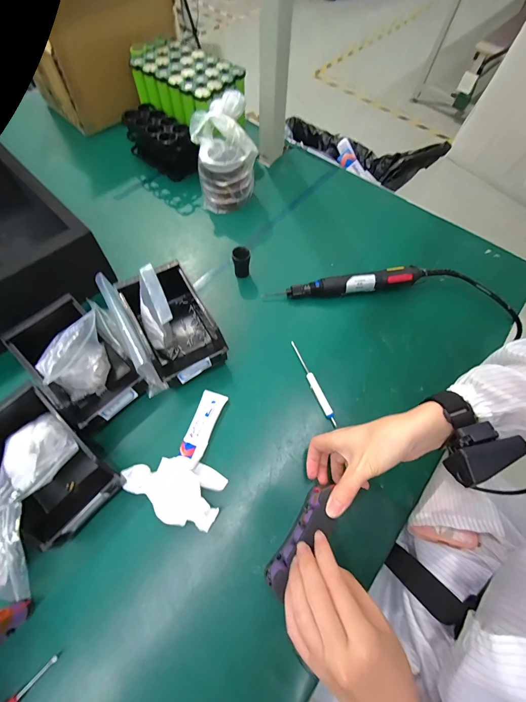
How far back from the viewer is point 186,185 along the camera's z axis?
69.2 cm

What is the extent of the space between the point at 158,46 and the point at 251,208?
400 millimetres

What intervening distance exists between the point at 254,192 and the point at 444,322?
1.582ft

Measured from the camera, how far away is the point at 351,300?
54.6 cm

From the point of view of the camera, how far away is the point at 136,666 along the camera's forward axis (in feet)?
1.102

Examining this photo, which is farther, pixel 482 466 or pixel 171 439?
pixel 171 439

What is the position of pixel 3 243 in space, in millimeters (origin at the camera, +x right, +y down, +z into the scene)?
(-477, -197, 563)

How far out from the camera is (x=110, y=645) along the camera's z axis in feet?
1.123

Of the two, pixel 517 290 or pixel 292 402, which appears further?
pixel 517 290

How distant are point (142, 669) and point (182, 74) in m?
0.960

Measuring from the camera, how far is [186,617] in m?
0.356

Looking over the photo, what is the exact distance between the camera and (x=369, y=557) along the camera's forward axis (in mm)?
371

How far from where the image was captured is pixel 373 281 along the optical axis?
0.540m

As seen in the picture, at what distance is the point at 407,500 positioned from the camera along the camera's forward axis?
1.335 ft

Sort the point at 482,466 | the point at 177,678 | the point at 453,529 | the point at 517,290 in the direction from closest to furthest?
the point at 482,466
the point at 177,678
the point at 453,529
the point at 517,290

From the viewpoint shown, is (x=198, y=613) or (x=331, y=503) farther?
(x=198, y=613)

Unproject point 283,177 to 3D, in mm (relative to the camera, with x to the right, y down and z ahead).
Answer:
(48, -405, 714)

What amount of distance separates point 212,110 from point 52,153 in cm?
47.9

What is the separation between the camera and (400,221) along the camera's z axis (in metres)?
0.669

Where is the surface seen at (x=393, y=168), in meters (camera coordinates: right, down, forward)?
(0.397, -0.556, 0.932)

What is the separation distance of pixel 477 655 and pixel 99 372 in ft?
1.602

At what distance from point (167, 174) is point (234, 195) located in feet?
0.604

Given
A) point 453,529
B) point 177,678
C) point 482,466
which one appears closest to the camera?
point 482,466
